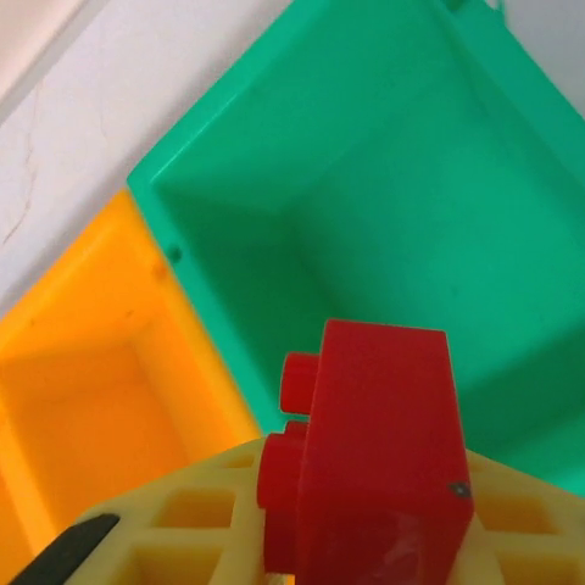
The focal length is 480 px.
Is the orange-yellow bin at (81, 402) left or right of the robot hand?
Left.

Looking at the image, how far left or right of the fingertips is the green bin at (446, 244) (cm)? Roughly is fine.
4 cm to the right.

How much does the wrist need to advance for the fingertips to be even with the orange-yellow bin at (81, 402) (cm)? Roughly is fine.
11 cm.

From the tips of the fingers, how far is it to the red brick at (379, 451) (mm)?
37 mm.

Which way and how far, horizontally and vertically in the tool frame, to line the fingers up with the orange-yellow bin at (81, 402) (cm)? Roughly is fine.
13 cm to the left, then 8 cm down.

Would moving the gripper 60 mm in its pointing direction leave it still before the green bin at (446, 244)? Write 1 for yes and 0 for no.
1

